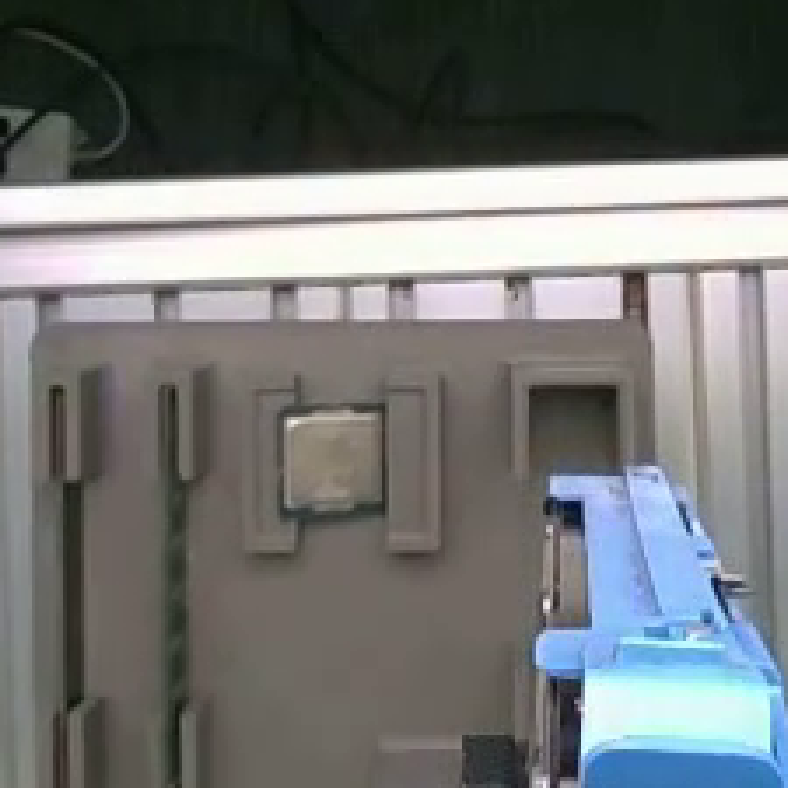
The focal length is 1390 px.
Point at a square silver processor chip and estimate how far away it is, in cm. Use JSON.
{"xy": [330, 443], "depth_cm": 45.4}
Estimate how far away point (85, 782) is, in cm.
44.1
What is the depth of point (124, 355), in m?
0.460
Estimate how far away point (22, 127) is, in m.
1.285
